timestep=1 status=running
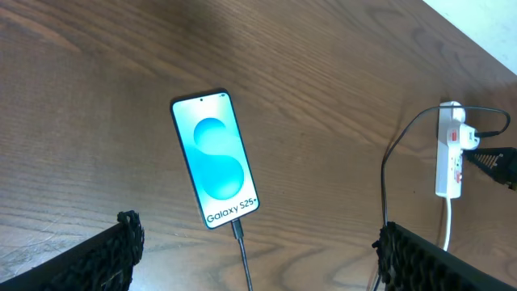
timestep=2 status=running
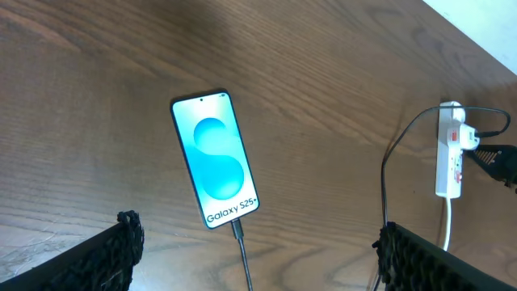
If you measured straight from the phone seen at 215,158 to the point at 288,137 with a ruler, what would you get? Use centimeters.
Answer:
11.8 centimeters
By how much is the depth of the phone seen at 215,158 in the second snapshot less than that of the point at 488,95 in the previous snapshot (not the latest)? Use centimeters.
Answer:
37.6 centimeters
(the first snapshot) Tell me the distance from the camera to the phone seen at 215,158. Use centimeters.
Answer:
31.6 centimeters
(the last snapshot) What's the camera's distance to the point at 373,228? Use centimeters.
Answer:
45.2 centimeters
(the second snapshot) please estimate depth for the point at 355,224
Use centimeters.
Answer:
43.4 centimeters
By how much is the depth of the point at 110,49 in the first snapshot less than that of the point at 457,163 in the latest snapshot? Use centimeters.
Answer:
26.9 centimeters
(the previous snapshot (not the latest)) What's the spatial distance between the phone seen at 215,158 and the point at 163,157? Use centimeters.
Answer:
6.0 centimeters
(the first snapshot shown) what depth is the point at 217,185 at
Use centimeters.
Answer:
31.5 centimeters
